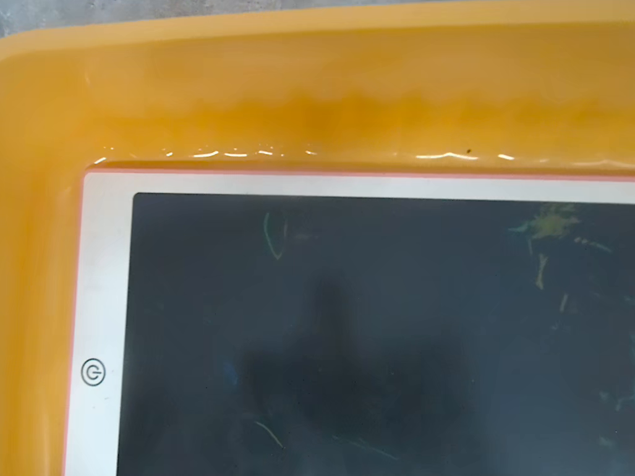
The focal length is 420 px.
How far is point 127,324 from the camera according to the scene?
0.630ft

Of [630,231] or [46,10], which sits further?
[46,10]

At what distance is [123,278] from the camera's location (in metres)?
0.195

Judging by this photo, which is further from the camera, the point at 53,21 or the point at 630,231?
the point at 53,21

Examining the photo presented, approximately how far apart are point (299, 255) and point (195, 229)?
52 millimetres

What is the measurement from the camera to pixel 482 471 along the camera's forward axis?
0.577 ft

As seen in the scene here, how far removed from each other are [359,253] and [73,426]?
0.159 meters

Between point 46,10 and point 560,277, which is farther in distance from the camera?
point 46,10

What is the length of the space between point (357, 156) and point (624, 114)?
0.336 ft

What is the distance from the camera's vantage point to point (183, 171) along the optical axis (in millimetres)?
201

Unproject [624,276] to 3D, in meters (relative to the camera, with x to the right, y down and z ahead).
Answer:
(0.123, 0.015, 0.180)

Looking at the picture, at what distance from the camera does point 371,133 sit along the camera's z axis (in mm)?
189

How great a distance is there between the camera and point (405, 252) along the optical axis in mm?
185

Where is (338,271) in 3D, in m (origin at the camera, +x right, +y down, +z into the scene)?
(0.008, 0.014, 0.187)

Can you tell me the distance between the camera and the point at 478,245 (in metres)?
0.183

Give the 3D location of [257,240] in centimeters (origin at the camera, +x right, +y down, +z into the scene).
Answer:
(-2.9, 0.2, 19.2)

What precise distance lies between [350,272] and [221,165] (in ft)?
0.259

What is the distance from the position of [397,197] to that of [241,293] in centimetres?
8.1

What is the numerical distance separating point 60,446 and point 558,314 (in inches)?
9.23

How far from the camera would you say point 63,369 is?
19.3cm

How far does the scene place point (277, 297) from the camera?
0.187 meters
